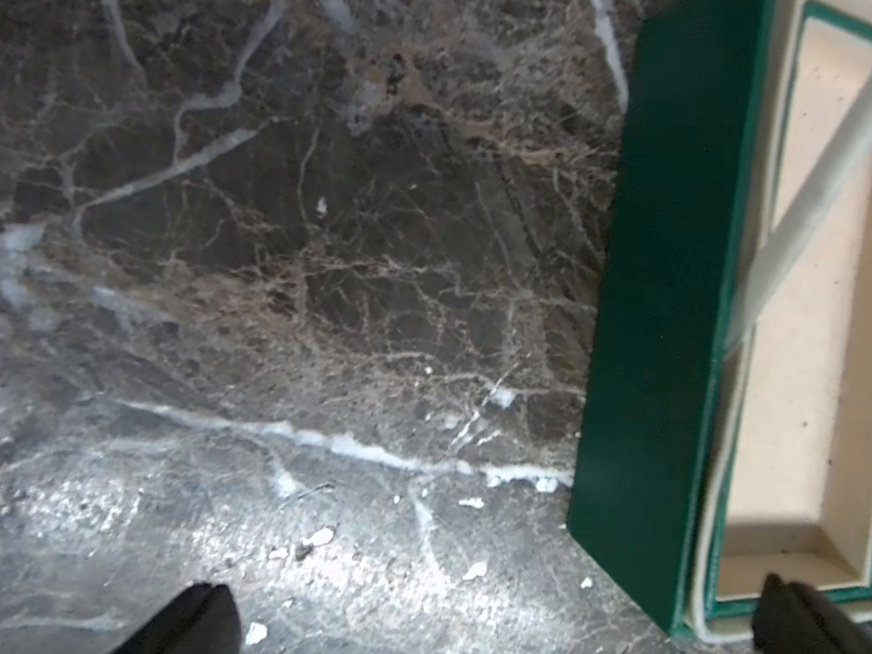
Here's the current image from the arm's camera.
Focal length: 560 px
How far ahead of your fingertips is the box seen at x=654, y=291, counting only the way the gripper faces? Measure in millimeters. 90 mm
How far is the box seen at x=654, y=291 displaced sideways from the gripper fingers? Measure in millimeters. 48 mm to the right
